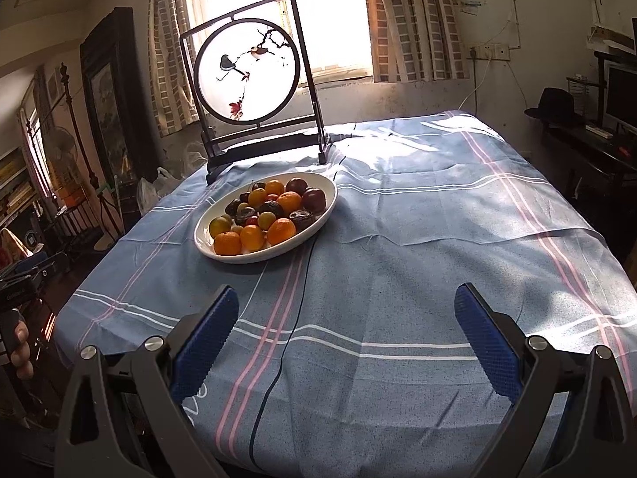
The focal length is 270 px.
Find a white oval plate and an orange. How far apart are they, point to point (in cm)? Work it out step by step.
White oval plate: at (205, 243), depth: about 39.2 cm
Orange: at (283, 229), depth: about 36.4 cm
Difference across the image: about 14.4 cm
Depth difference = 39.2 - 36.4 = 2.8 cm
Total distance = sqrt(difference across the image^2 + depth difference^2) = sqrt(14.4^2 + 2.8^2) = 14.7 cm
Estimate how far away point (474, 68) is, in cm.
111.3
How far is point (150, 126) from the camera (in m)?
1.42
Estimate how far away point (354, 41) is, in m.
1.17
